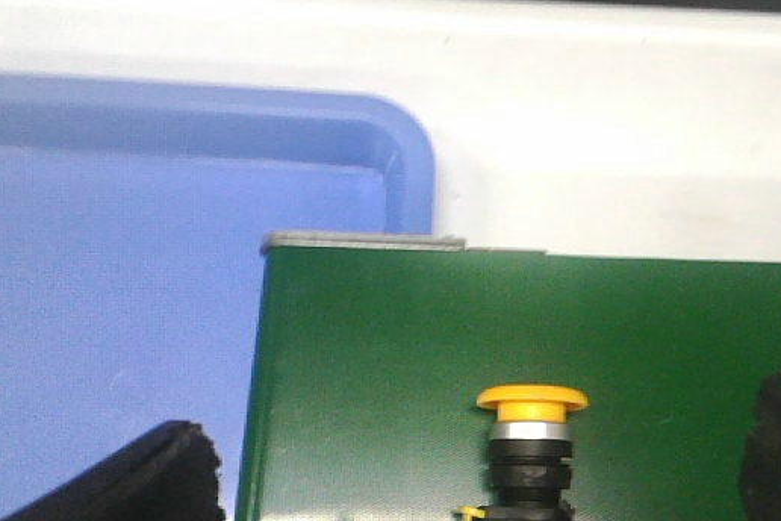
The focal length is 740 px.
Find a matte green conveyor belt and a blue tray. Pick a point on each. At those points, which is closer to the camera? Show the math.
Matte green conveyor belt: pixel (382, 341), depth ≈ 27.4 cm
Blue tray: pixel (143, 191), depth ≈ 34.9 cm
Depths: 27.4 < 34.9
Closer to the camera: matte green conveyor belt
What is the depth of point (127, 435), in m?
0.319
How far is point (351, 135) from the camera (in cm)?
34.2
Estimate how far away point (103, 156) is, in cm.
35.1
